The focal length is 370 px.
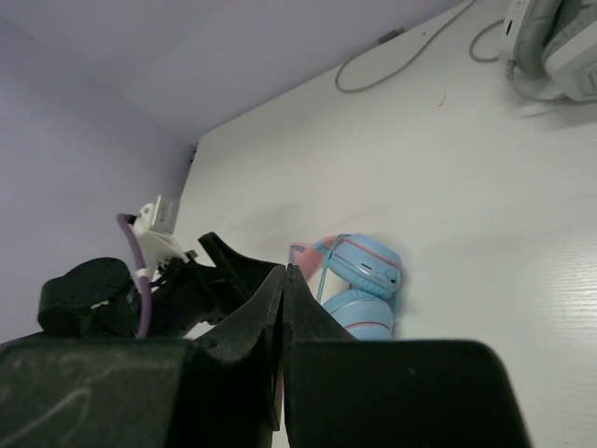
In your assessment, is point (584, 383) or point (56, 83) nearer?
point (584, 383)

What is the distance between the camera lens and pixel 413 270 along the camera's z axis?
1.385ft

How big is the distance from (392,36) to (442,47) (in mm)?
117

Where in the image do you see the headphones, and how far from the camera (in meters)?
[359,281], 0.381 meters

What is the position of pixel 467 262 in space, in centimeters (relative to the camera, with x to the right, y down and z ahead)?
(17.6, 3.8, 38.5)

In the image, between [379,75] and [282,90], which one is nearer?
[379,75]

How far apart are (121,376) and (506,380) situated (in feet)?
0.109

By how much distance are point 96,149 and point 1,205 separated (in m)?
0.227

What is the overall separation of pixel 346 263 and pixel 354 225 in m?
0.124

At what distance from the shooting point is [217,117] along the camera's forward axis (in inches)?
35.26

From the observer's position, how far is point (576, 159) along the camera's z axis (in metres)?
0.358

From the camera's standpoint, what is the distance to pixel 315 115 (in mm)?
678

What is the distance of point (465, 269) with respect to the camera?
0.384 meters

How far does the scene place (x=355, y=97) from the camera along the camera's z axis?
0.624 meters

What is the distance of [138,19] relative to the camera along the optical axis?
68.8cm

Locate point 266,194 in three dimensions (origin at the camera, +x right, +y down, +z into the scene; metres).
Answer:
(-0.062, -0.059, 0.676)

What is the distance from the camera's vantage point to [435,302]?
15.37 inches

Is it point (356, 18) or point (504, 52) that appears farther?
point (356, 18)
